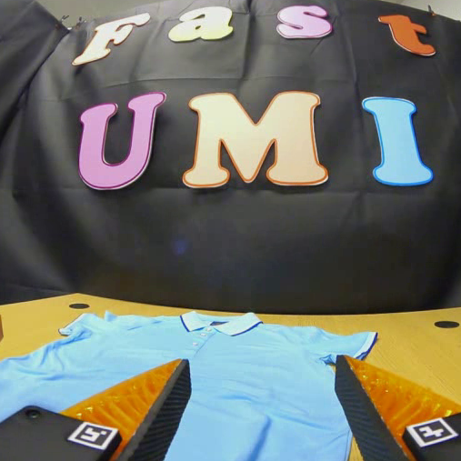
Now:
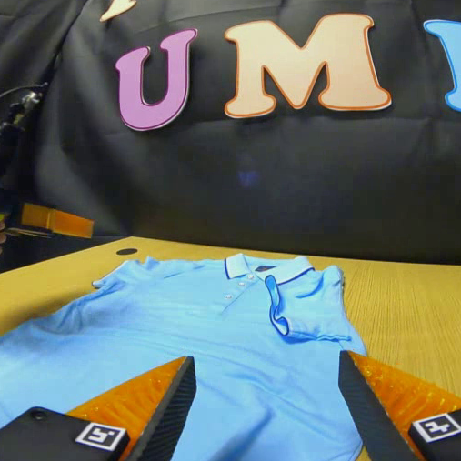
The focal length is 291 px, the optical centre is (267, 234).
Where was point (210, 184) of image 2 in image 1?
[162, 246]
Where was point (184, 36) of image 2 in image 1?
[151, 99]
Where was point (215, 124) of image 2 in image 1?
[172, 191]
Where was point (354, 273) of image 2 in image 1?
[297, 324]
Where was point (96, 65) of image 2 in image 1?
[61, 113]
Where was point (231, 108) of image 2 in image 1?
[188, 178]
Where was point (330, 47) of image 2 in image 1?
[280, 125]
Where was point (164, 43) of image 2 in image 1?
[131, 103]
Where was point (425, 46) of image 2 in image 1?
[361, 124]
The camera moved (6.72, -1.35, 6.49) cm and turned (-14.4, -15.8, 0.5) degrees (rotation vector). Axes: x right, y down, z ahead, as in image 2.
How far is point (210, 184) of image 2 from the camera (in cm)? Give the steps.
Match in image 1: (162, 246)
Lens distortion: too large to triangulate
Estimated depth ≈ 65.6 cm
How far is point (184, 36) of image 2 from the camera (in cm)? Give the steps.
Match in image 1: (151, 99)
Lens distortion: too large to triangulate
Estimated depth ≈ 55.2 cm
